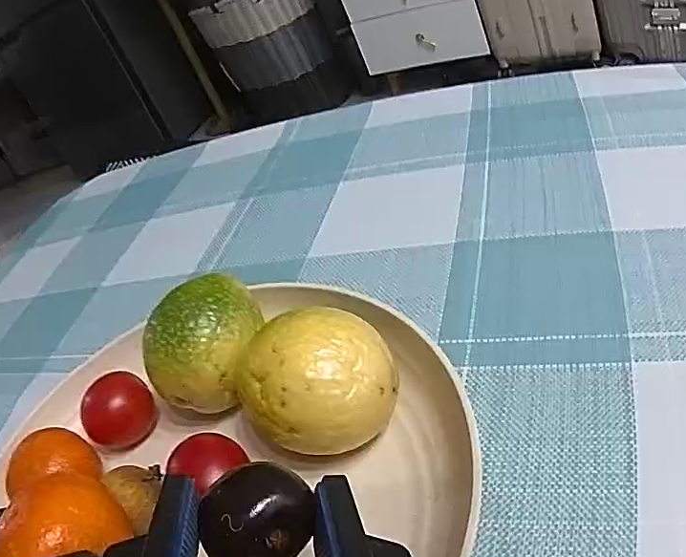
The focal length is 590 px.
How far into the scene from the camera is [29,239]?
0.494 metres

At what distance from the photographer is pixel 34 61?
1770 mm

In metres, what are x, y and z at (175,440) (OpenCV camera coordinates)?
(-0.066, 0.065, 0.221)

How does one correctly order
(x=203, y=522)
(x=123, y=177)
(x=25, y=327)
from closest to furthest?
(x=203, y=522)
(x=25, y=327)
(x=123, y=177)

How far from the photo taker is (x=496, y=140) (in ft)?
1.097

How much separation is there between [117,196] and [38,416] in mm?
293

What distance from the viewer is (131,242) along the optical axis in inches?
15.59

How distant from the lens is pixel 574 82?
364 millimetres

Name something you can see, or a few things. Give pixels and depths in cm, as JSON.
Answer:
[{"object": "dark purple fruit", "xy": [259, 520], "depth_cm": 10.9}]

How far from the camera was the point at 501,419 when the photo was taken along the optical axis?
188mm

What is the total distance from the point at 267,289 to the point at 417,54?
4.676 feet

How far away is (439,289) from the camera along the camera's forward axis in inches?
9.82

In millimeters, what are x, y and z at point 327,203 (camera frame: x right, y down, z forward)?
(-9, -44, 339)

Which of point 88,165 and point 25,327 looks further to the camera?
point 88,165

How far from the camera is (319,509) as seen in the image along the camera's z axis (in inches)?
4.19

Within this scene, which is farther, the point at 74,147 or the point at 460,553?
the point at 74,147

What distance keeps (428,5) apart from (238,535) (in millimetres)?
1517

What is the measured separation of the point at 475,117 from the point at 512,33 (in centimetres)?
118.8
